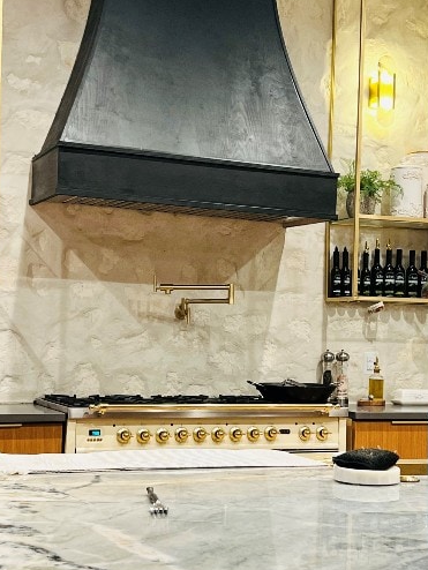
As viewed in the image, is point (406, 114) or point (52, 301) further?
point (406, 114)

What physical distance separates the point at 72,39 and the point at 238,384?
186 centimetres

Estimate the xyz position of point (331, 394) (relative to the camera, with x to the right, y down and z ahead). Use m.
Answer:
(0.57, 0.53, 4.78)

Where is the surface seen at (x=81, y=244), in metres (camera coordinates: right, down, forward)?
(-0.63, -0.19, 4.72)

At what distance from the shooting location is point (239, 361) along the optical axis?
4.99 metres

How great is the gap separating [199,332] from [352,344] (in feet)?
2.93

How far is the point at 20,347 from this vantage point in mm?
4594

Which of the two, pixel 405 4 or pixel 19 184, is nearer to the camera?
pixel 19 184

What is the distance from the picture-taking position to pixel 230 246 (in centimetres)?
501

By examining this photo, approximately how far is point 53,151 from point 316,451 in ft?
5.77

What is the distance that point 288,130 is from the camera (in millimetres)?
4695

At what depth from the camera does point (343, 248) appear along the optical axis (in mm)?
5263

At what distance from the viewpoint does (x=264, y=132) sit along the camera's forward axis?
15.2ft

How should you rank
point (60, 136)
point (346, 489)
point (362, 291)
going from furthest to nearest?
point (362, 291) > point (60, 136) > point (346, 489)

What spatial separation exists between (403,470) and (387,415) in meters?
2.06

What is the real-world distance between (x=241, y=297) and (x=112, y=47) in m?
1.39

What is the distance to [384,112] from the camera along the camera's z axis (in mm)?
5441

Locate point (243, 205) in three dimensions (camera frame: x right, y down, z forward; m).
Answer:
(0.14, -0.35, 4.46)

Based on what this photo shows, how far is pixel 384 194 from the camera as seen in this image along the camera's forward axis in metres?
5.33

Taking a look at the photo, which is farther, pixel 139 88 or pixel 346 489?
pixel 139 88

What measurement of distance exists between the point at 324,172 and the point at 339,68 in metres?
1.00

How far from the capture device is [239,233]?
5.04 meters

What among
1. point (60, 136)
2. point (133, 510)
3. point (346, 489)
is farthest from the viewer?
point (60, 136)
